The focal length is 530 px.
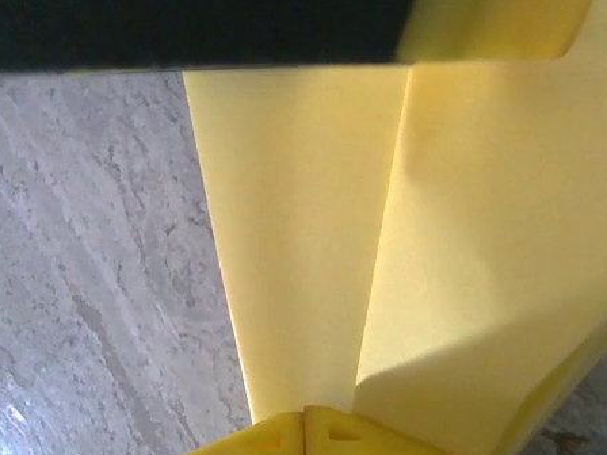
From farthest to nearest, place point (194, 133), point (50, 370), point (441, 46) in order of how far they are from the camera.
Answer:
point (50, 370) → point (194, 133) → point (441, 46)

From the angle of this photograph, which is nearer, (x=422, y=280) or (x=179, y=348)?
(x=422, y=280)

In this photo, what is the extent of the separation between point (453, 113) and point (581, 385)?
43 millimetres

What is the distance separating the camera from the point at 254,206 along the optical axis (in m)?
0.09

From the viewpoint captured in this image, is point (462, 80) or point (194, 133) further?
point (194, 133)

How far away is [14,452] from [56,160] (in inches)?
3.10

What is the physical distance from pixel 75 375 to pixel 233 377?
46 millimetres

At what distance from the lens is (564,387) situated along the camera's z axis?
0.244 feet

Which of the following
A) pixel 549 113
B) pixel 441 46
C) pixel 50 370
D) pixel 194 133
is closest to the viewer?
pixel 441 46

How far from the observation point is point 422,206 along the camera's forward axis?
7.7 centimetres

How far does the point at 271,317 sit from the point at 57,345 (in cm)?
6.6

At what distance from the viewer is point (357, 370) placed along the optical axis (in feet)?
0.28

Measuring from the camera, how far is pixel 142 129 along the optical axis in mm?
112

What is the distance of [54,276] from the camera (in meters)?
0.13

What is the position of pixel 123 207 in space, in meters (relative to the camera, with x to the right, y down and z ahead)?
(-0.039, -0.004, 0.115)

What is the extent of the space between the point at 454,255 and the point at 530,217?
1.1cm

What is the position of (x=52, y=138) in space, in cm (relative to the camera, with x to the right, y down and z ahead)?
(-6.0, -2.1, 12.5)

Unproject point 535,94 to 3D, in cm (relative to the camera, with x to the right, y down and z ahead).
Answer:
(3.0, -1.7, 6.9)

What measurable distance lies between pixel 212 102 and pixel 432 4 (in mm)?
68

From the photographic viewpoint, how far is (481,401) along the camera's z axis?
0.247ft

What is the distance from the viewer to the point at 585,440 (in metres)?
0.07

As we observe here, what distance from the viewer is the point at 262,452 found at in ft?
0.24

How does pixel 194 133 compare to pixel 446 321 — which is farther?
pixel 194 133
